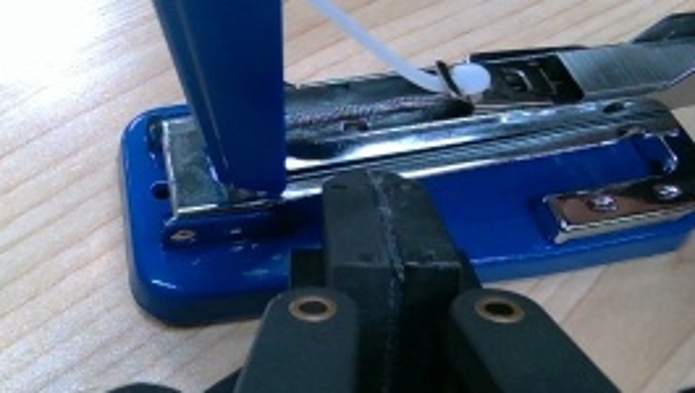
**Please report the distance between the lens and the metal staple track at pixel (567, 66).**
12.2 centimetres.

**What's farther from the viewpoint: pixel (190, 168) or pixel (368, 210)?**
Pixel (190, 168).

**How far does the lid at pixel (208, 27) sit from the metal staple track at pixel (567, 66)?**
8.5 centimetres.

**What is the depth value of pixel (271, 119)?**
7.9 centimetres.

